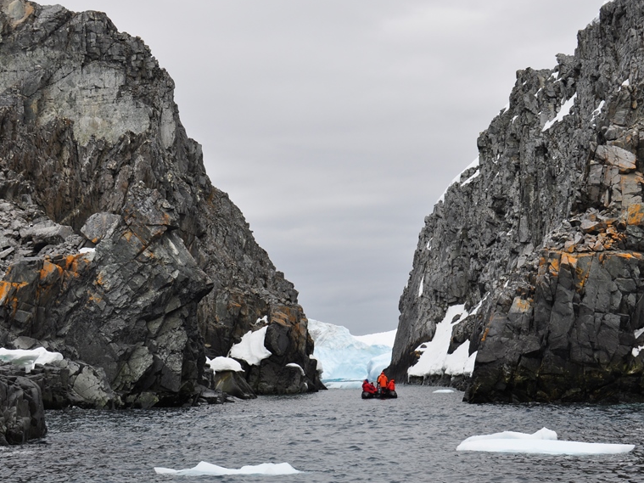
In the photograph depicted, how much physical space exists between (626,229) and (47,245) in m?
54.5

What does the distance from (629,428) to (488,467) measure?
49.0 ft

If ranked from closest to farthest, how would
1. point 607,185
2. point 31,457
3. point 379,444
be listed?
point 31,457, point 379,444, point 607,185

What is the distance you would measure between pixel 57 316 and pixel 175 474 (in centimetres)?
3917

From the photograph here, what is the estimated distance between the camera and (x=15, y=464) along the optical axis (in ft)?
96.0

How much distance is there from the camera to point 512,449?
3213 centimetres

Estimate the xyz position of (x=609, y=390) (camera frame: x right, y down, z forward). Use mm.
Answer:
(23623, 12262, 62074)

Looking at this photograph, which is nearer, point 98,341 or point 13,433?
point 13,433

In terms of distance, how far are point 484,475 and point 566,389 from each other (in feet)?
131

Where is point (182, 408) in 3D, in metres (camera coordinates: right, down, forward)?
(-11.70, 14.06, 64.47)

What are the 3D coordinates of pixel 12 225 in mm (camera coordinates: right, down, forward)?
(-31243, -1636, 77474)

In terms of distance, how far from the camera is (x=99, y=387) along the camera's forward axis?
5767 centimetres

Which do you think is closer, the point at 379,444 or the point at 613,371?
the point at 379,444

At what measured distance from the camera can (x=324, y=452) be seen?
113 feet

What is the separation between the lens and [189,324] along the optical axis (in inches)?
2888

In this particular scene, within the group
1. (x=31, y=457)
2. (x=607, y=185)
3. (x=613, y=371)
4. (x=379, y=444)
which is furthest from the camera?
(x=607, y=185)

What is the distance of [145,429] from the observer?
4470 centimetres

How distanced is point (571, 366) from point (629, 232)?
47.1ft

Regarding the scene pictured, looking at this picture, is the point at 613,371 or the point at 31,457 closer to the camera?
the point at 31,457

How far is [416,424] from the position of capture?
47.9 metres

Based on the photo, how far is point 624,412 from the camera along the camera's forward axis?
4974 cm

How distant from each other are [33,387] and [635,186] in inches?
2233

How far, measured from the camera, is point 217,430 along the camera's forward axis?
147ft
